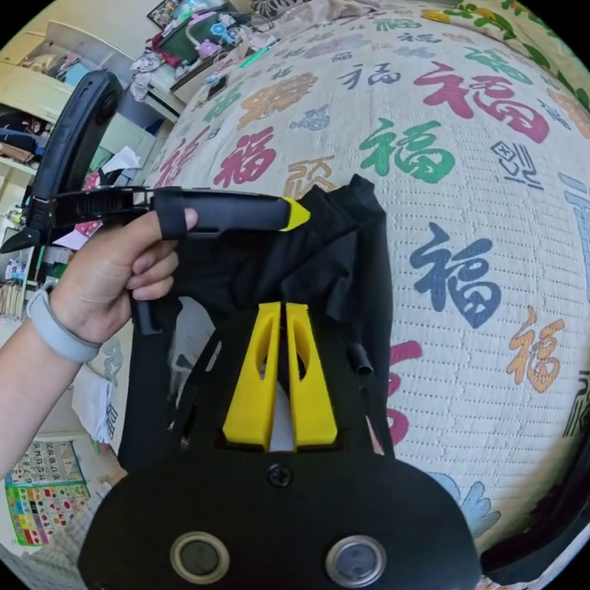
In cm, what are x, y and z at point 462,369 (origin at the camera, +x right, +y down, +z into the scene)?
(15.6, 6.6, 15.8)

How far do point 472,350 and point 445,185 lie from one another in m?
0.176

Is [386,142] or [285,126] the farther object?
[285,126]

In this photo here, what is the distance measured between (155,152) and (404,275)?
3.035m

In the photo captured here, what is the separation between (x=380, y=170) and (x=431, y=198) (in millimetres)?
73

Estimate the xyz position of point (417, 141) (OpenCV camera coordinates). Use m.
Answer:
(0.160, -0.201, 0.216)

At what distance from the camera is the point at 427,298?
0.184 metres

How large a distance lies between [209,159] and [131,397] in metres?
0.599

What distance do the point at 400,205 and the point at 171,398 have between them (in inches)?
17.71

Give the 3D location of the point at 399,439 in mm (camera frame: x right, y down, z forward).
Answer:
(103, 136, 164)

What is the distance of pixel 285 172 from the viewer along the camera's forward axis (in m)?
0.307

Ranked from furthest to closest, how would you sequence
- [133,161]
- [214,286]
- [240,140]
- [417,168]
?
[133,161] → [240,140] → [214,286] → [417,168]

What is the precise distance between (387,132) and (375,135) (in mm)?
17

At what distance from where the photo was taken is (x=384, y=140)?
23.7 centimetres

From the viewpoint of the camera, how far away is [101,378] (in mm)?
467

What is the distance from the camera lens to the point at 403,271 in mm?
199

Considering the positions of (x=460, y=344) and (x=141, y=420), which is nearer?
(x=460, y=344)

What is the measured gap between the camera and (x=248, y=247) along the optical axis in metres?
0.288

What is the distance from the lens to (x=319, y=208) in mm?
242

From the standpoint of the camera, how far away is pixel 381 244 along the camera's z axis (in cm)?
20.5

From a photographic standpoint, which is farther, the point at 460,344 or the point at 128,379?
the point at 128,379

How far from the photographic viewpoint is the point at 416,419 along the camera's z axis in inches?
6.45

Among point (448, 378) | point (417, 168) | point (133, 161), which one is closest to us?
point (448, 378)
